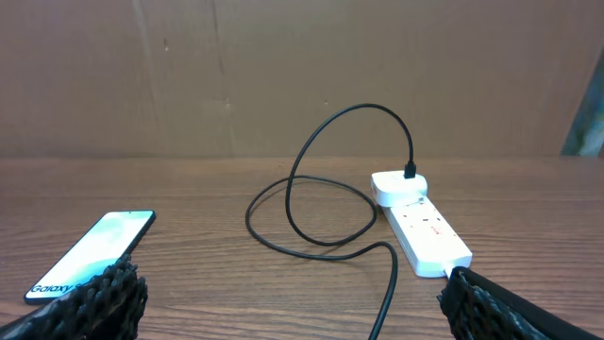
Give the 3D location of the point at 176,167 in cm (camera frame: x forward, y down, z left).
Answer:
(61.4, -0.2, 24.6)

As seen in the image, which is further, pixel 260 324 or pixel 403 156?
pixel 403 156

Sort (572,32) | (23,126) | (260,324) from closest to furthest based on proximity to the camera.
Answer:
(260,324) → (572,32) → (23,126)

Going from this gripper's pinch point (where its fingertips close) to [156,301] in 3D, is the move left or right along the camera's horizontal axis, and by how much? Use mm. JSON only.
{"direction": "left", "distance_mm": 148}

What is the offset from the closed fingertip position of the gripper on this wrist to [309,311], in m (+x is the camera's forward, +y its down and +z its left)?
(0.202, 0.103, -0.009)

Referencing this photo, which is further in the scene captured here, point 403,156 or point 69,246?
point 403,156

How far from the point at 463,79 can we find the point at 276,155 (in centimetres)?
38.3

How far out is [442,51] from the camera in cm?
53.3

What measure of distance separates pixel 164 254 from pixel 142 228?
6.4 cm

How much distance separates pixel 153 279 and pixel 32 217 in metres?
0.282

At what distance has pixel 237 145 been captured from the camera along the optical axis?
0.641m

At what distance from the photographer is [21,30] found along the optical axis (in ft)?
1.870

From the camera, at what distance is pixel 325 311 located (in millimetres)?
296

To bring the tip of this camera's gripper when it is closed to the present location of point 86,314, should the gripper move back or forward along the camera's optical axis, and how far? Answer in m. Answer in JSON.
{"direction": "back", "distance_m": 0.027}

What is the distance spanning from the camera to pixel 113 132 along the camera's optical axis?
0.650 m

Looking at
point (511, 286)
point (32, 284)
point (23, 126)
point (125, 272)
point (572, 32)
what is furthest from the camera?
point (23, 126)

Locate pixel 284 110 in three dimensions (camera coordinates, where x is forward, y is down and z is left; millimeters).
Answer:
(601, -112, 29)

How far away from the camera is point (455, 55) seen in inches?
21.06

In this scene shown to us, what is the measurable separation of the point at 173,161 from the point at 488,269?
58.2 centimetres

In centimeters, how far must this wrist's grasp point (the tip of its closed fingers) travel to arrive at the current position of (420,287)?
26.8

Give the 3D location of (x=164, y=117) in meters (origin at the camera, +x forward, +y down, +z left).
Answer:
(0.625, -0.104, 0.276)

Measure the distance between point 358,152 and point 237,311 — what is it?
1.355 feet

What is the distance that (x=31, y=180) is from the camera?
0.589m

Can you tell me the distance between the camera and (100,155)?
67.6 centimetres

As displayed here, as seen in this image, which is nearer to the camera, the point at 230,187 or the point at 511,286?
the point at 511,286

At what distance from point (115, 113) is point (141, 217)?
30.7 cm

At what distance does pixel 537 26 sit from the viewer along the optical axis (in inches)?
19.91
